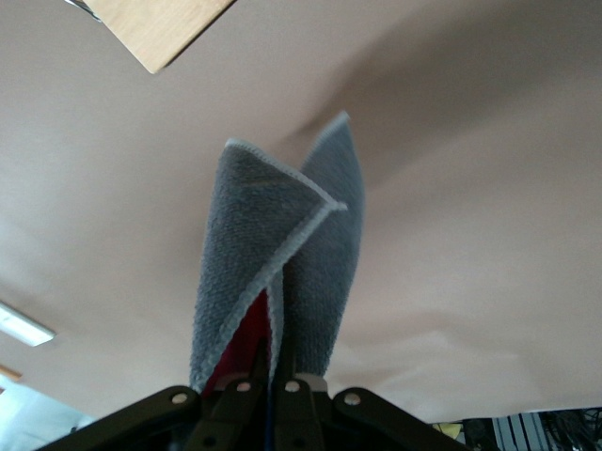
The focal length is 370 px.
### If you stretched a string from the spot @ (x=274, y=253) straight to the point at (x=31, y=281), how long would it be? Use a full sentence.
Measured point to point, the spot @ (x=274, y=253) and the point at (x=31, y=281) are 0.743 m apart.

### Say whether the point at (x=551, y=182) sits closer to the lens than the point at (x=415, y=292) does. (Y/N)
Y.

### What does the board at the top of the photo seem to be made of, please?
It seems to be made of light-coloured wood.

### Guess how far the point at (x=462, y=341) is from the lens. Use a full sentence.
Seen from the camera, the point at (x=462, y=341) lies at a depth of 0.594 m.

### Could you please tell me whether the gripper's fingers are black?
Yes, they are black.

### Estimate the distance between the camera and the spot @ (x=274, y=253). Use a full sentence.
The distance from the camera to the spot @ (x=274, y=253) is 0.164 m.

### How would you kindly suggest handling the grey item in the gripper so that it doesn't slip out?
Keep a firm, steady grip on it.

